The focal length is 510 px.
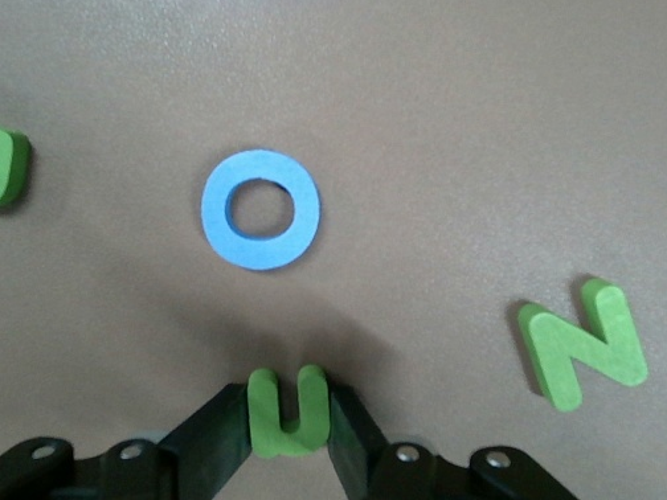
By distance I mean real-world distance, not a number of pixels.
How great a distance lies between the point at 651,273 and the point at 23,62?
0.627 feet

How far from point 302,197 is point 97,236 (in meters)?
0.060

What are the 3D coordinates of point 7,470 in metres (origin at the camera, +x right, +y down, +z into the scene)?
(-0.064, 0.043, 0.101)

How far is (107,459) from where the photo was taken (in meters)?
0.109

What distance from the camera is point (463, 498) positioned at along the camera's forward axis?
0.104 meters

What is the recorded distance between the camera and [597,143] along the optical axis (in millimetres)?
148

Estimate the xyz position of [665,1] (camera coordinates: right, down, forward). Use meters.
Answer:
(0.093, -0.070, 0.143)

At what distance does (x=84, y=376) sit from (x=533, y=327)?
0.132 m

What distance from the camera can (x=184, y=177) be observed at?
144 millimetres

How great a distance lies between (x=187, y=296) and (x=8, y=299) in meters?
0.052

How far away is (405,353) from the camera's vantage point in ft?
0.508

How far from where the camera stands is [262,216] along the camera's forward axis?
5.75 inches

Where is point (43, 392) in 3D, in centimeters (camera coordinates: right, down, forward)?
(-8.6, 4.2, 15.1)

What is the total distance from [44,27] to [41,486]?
0.379 ft

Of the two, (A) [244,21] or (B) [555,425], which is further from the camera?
(B) [555,425]

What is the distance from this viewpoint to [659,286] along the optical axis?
0.511 feet

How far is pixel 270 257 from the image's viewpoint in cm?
14.0

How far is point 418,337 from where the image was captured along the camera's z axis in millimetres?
154

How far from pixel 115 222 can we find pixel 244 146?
43 millimetres
